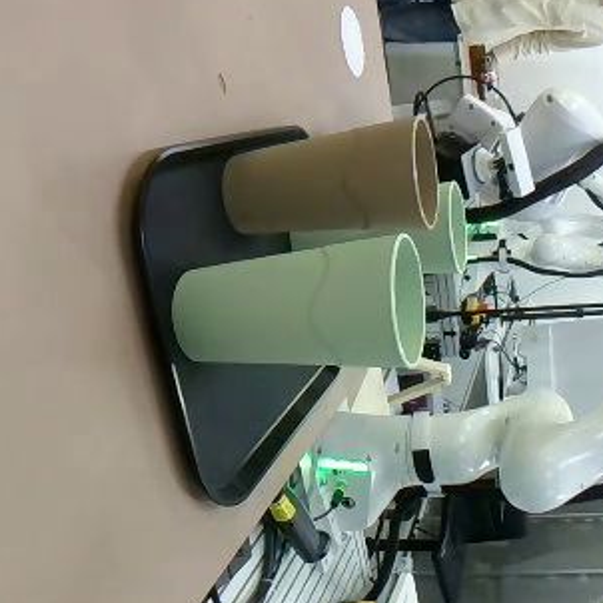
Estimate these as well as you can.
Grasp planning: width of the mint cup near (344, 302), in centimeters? 6.9cm
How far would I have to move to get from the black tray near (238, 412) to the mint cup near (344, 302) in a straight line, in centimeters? 21.9cm
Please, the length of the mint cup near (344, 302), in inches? 6.6in
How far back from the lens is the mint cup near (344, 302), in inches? 16.4in
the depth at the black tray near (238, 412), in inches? 23.5in
